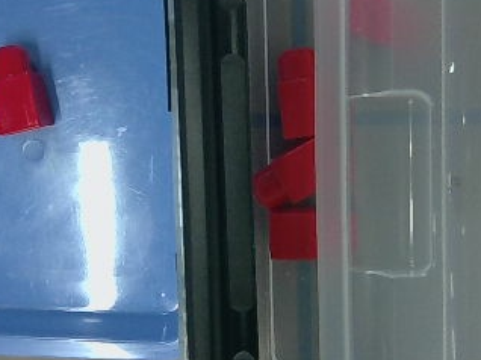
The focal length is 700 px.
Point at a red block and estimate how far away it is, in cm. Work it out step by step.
Position in the image: (17, 94)
Endpoints: (5, 46), (25, 129)
Size in the image = √((25 - 5)² + (129 - 46)²) = 85 px
Actual size ≈ 5.8 cm
Distance from the camera = focal length · actual size / size in the image = 700 · 5.8 / 85 = 47.8 cm
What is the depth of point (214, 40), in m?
0.313
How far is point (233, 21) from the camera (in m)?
0.315
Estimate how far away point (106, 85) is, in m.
0.490
